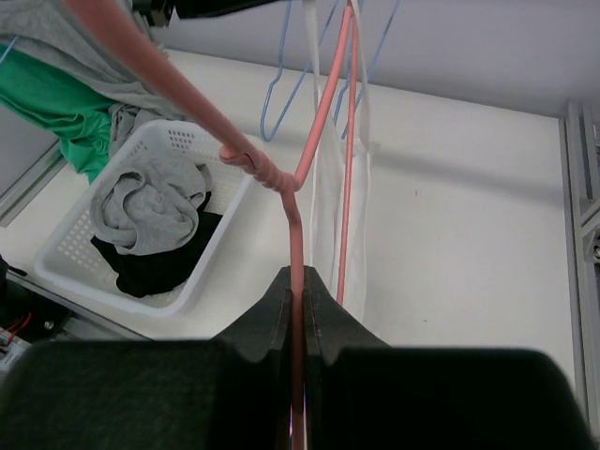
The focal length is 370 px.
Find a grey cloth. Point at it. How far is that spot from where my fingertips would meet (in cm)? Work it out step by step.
Where the fingertips would meet: at (297, 273), depth ≈ 14.9 cm
Grey cloth: at (142, 208), depth ≈ 57.1 cm
Ahead = object depth - fingertip depth = 57.1 - 14.9 = 42.2 cm
Right of the fingertips ≈ -24.7 cm
Down from the fingertips ≈ -5.1 cm
Distance = sqrt(ahead^2 + right^2 + down^2) = sqrt(42.2^2 + (-24.7)^2 + (-5.1)^2) = 49.2 cm
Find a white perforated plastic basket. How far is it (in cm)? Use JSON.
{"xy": [67, 262], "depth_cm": 58.7}
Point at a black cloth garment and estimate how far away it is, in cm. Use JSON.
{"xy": [151, 274], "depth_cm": 57.5}
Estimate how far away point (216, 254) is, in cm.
59.8
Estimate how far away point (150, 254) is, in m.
0.568
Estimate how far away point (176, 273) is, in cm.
59.7
